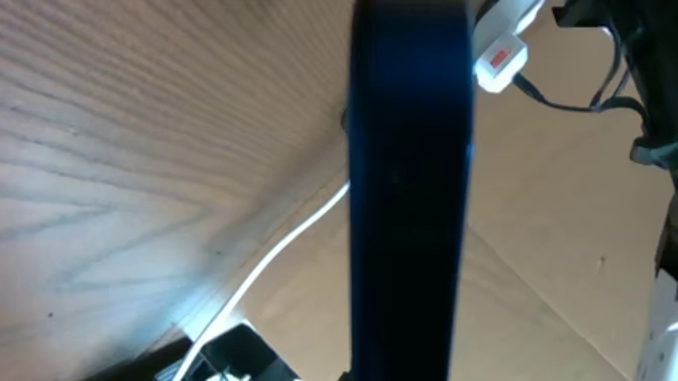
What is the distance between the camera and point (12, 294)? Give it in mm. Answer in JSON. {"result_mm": 229}
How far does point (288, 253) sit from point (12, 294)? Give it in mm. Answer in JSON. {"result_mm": 506}
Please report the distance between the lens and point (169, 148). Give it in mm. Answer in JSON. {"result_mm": 234}
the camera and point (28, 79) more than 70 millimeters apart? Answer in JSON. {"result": true}
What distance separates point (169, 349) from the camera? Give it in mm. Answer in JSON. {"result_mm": 568}
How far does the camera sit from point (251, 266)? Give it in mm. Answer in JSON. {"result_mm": 581}
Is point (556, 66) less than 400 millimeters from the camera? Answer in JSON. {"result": false}
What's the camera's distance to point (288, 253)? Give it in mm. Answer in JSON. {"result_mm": 729}
